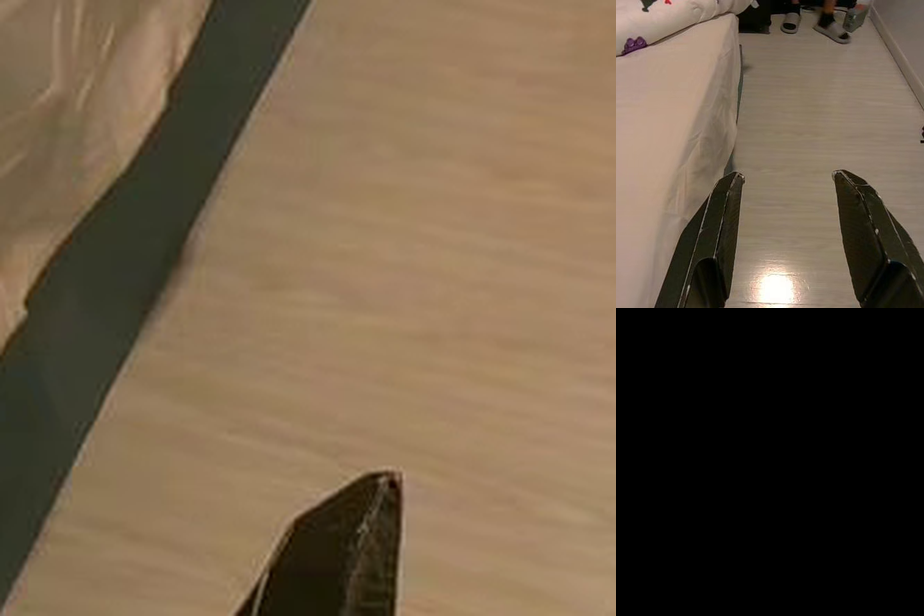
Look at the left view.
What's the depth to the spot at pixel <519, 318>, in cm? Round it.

96

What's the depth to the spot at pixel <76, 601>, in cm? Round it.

87

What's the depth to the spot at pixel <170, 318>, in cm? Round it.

100

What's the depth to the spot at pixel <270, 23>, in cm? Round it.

113

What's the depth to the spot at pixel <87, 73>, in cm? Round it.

80

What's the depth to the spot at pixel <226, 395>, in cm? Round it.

95

